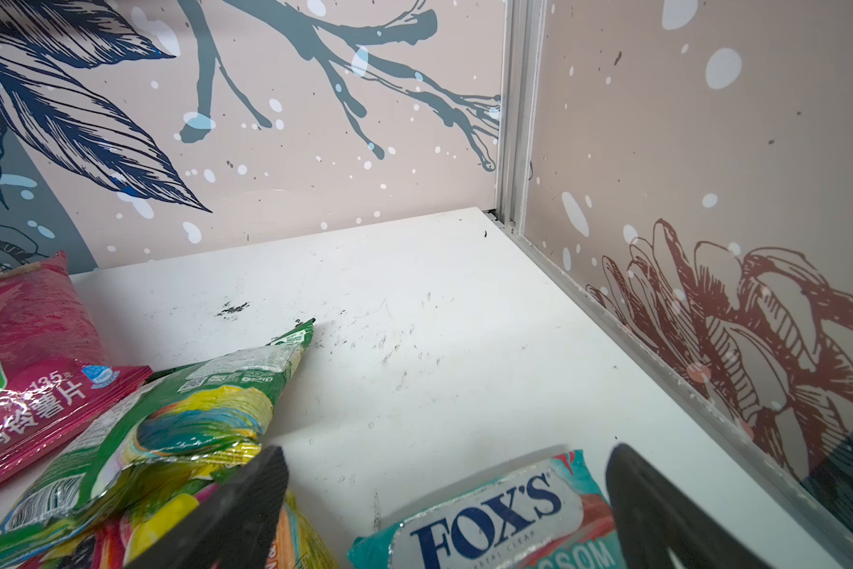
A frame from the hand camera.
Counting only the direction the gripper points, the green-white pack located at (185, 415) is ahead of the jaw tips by 6 cm.
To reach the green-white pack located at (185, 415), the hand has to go left.
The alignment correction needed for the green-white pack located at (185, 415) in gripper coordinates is 13 cm to the left and 5 cm down.
